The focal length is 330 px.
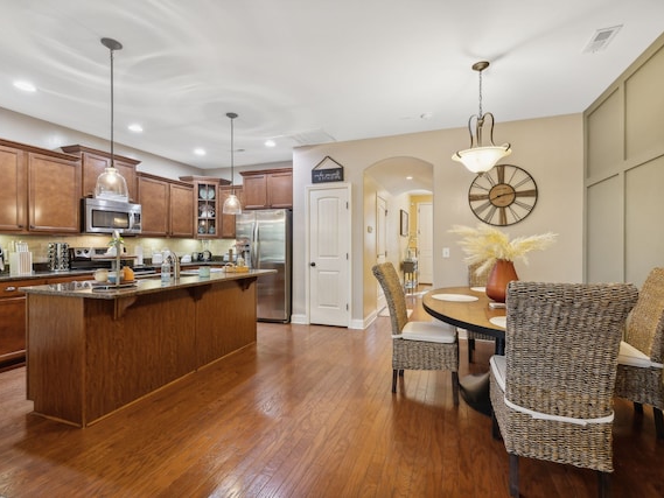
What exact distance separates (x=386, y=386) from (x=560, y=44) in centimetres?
294

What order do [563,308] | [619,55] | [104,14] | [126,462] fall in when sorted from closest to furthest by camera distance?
[563,308], [126,462], [104,14], [619,55]

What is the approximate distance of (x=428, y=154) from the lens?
4.29 meters

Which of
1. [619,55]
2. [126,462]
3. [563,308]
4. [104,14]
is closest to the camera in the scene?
[563,308]

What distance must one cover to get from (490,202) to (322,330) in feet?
8.89

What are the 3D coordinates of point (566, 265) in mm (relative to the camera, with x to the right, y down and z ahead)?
(2668, 187, 3784)

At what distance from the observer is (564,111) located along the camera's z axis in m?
3.66

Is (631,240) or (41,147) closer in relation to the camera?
(631,240)

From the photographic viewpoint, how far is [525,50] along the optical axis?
252 cm

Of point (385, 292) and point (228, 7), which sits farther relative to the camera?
point (385, 292)

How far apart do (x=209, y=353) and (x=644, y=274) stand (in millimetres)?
3784

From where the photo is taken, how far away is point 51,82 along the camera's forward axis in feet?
9.65

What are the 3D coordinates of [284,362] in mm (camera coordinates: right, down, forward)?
(-480, 1136, 3308)

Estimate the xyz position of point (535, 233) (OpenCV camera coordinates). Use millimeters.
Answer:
(2361, -175, 3865)

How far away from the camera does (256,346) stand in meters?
3.80

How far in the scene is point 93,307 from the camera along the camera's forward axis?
7.09 feet

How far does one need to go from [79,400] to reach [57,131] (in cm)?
358

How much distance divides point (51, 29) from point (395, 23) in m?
2.34

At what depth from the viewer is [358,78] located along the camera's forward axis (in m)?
2.96

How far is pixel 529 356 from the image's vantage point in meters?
1.47

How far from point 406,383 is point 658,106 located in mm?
2819

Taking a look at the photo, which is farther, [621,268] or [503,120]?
[503,120]

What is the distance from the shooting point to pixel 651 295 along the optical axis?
219 centimetres
